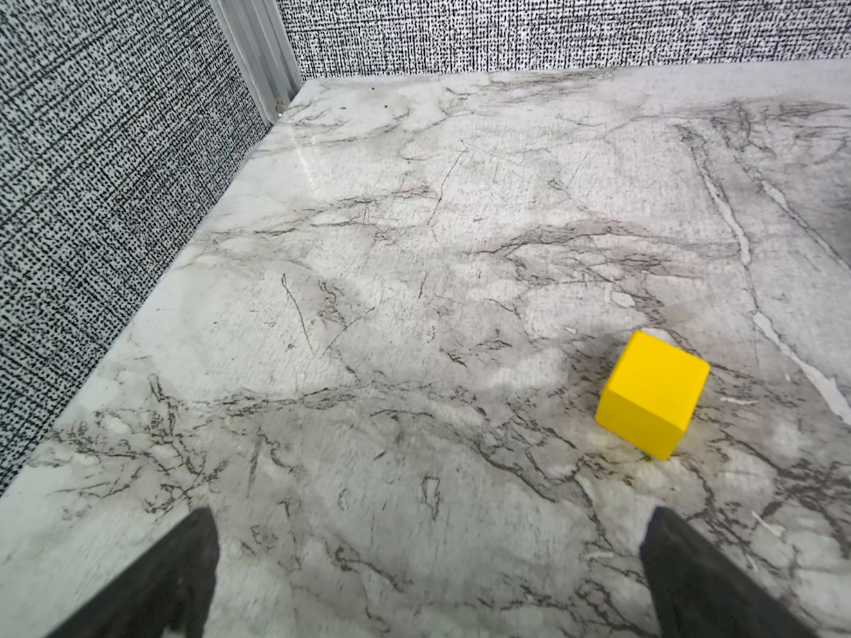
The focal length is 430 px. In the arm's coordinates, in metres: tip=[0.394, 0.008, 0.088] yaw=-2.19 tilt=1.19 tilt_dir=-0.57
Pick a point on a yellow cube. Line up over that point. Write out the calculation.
Yellow cube: pixel (655, 384)
Going straight down, the gripper lands at: (450, 590)
Gap right in the image ≈ 0.082 m
Gap up in the image ≈ 0.056 m
Image right, in the arm's axes = (cos(yaw), sin(yaw)) = (cos(-2.19), sin(-2.19)) = (-0.580, -0.814)
Image up, in the arm's axes = (-sin(yaw), cos(yaw)) = (0.814, -0.580)
Move = gap right * image right + gap up * image up = 0.082 * (-0.580, -0.814) + 0.056 * (0.814, -0.580) = (-0.002, -0.099) m
New position = tip + move = (0.394, 0.008) + (-0.002, -0.099) = (0.392, -0.091) m
Length of the move = sqrt((-0.002)^2 + (-0.099)^2) = 0.099 m
Lined up before moving (within 0.02 m)? 0.099 >= 0.02, so no
